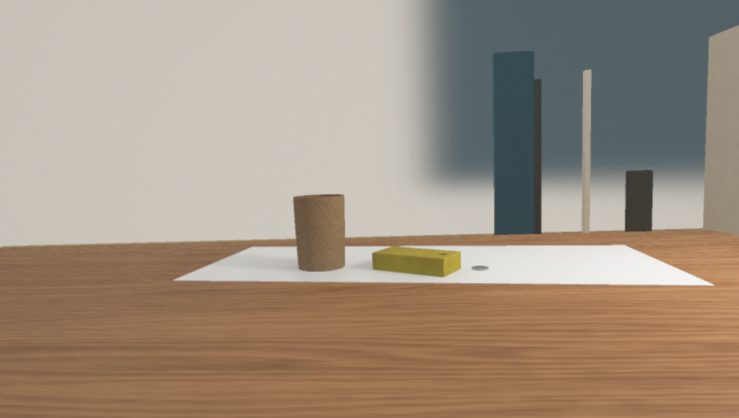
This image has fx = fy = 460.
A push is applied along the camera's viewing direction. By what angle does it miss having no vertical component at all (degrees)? 5°
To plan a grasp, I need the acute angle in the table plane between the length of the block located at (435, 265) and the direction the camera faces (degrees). 57°
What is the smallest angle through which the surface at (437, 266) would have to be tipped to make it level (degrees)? 90°
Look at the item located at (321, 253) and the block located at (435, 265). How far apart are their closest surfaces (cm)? 4.2 cm
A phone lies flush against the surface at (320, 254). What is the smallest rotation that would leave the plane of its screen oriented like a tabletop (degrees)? 88°
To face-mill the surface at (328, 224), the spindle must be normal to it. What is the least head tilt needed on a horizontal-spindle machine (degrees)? 1°
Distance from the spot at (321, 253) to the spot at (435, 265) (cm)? 14.6 cm
